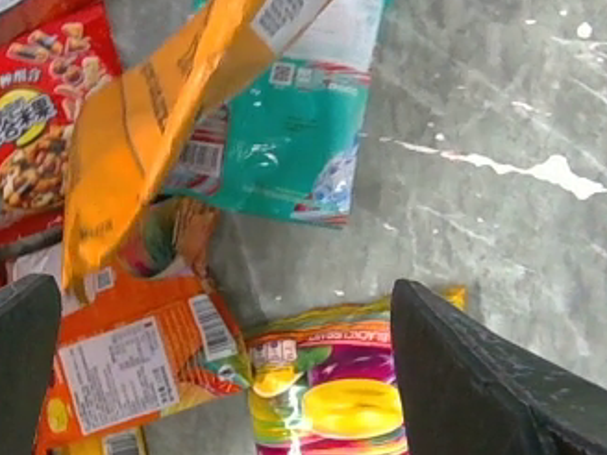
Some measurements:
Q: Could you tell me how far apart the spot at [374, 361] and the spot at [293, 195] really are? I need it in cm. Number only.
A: 10.0
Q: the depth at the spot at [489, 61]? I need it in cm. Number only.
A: 41.8
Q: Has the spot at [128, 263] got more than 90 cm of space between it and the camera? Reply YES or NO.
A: NO.
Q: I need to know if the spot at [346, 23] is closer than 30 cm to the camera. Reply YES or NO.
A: NO.
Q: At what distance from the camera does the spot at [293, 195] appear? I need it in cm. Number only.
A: 40.5
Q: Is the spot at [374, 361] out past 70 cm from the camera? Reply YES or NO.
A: NO.
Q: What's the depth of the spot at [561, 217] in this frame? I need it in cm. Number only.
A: 40.1
